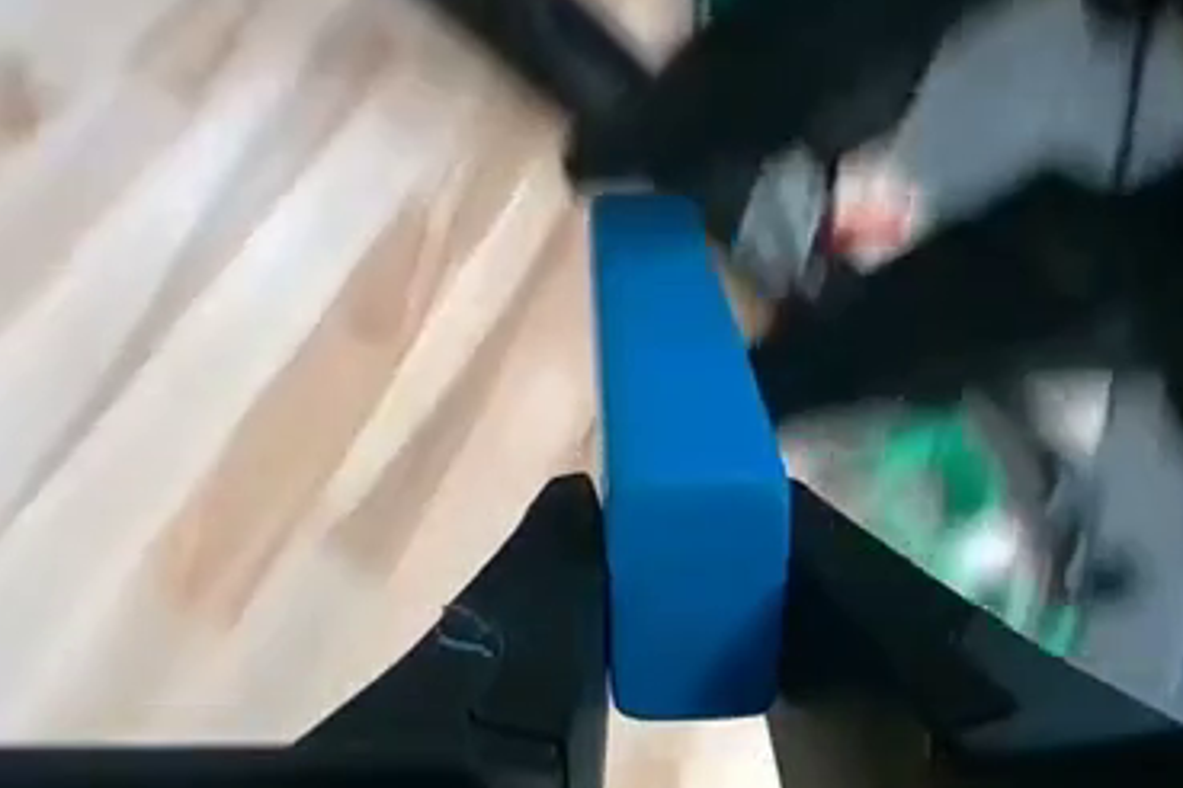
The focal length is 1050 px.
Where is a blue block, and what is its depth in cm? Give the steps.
Position in the image: (690, 456)
Edge pixels: (604, 460), (777, 452)
Size in the image = √((777 - 604)² + (460 - 452)²) = 173 px
Physical size ≈ 1.5 cm
Distance = focal length · physical size / size in the image = 1050 · 1.5 / 173 = 9.1 cm
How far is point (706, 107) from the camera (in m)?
0.122
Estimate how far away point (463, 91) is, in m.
0.558
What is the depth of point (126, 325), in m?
0.411
